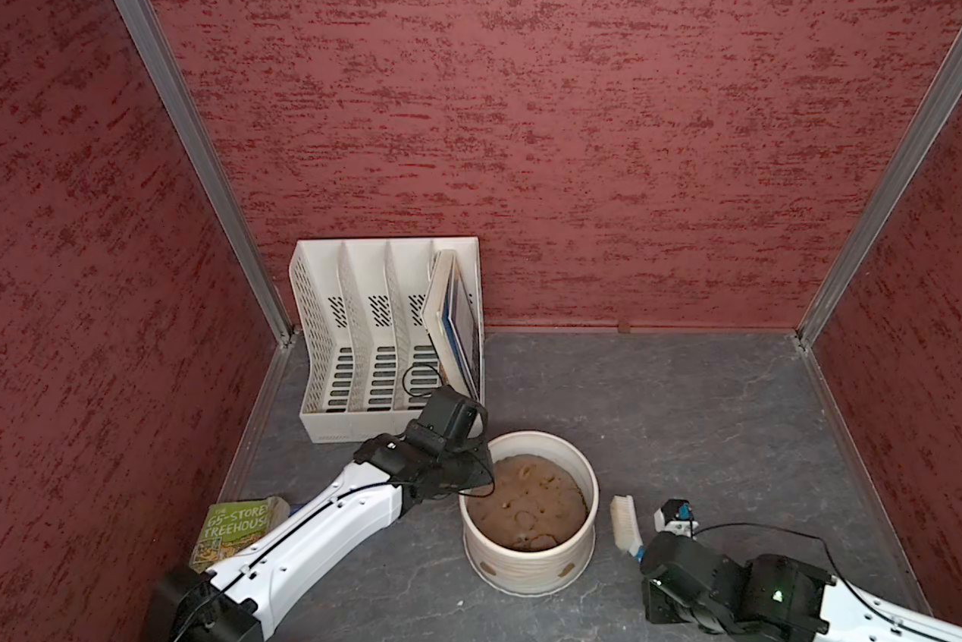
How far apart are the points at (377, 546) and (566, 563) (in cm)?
33.5
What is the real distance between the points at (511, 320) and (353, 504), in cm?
78.5
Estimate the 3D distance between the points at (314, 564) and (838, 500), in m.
0.899
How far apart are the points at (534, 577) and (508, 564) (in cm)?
5.4
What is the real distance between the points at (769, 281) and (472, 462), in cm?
80.0
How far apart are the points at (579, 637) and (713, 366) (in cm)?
63.7
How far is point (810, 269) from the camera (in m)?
1.150
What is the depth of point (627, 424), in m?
1.084
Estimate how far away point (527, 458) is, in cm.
89.2
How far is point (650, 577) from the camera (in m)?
0.577
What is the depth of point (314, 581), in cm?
49.6
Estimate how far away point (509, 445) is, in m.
0.852
